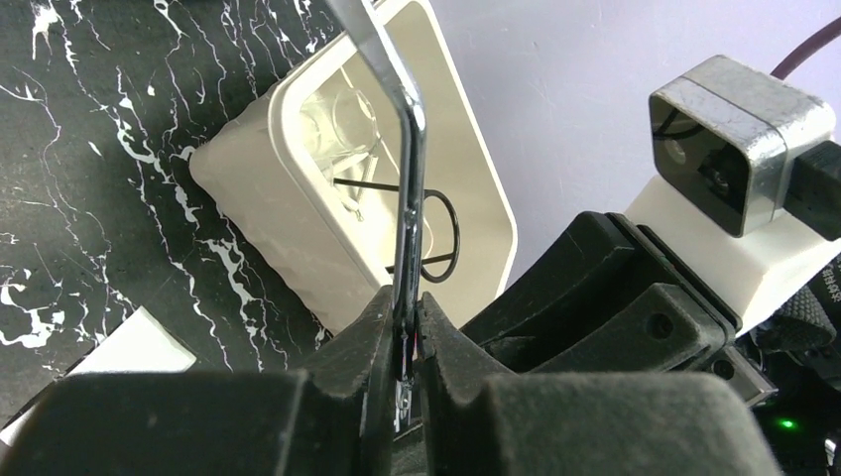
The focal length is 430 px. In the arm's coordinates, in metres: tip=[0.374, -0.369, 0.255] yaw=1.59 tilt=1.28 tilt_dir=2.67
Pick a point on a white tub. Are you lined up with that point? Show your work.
White tub: at (328, 250)
Spot straight below the gripper: (104, 294)
Offset right in the image: about 0.085 m
Offset up in the image: about 0.029 m
Image right, in the arm's axes = (cos(yaw), sin(yaw)) = (cos(1.59), sin(1.59)) = (-0.019, 1.000)
Image up, in the arm's axes = (-sin(yaw), cos(yaw)) = (-1.000, -0.019)
Move = offset right * image right + offset up * image up = 0.085 * (-0.019, 1.000) + 0.029 * (-1.000, -0.019) = (-0.031, 0.084) m
Goal = tip + move = (0.374, -0.369) + (-0.031, 0.084) = (0.343, -0.285) m
Length of the move = sqrt((-0.031)^2 + 0.084^2) = 0.090 m
Lined up (within 0.02 m)? 0.090 >= 0.02, so no
